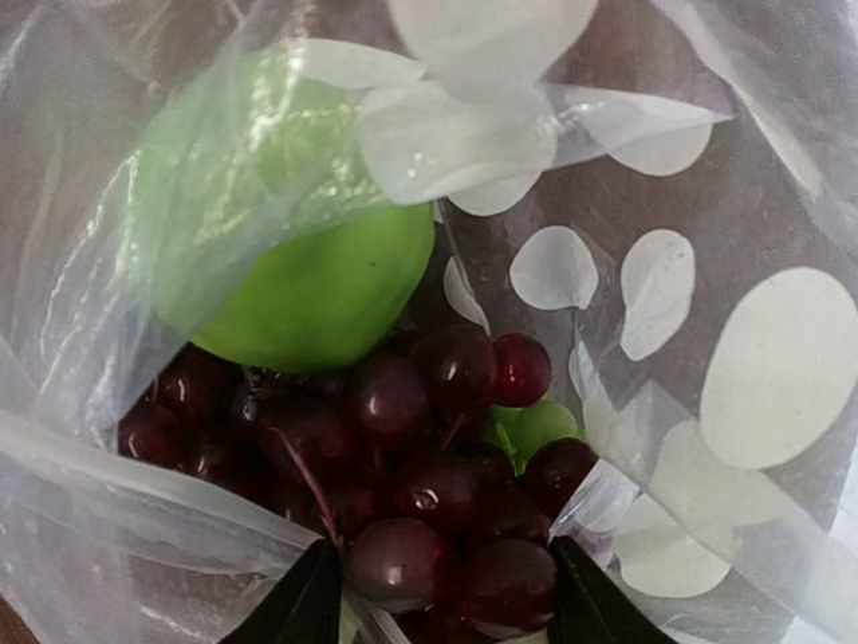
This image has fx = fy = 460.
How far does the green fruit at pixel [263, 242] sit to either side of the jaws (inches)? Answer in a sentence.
Seen from the wrist camera, the green fruit at pixel [263, 242] is offset from the fingertips by 1.2 inches to the left.
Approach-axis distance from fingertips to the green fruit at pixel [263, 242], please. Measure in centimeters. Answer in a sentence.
The forward distance from the fingertips along the approach axis to the green fruit at pixel [263, 242] is 1.0 centimeters.
